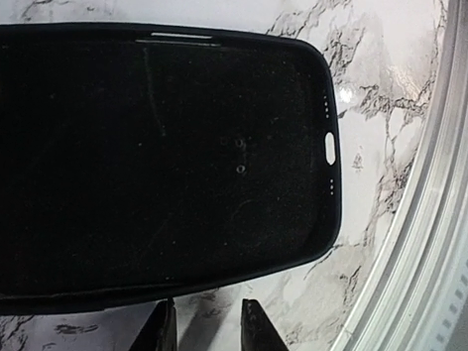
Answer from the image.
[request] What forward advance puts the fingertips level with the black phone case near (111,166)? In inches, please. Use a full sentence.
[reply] The approach-axis offset between the TCP and the black phone case near (111,166) is 0.7 in.
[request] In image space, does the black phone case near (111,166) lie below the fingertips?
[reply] No.
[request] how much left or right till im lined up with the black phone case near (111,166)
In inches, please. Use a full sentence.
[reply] The left/right gap between the gripper fingers and the black phone case near (111,166) measures 1.1 in left.
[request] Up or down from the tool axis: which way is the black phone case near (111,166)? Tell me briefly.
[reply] You'd move up.
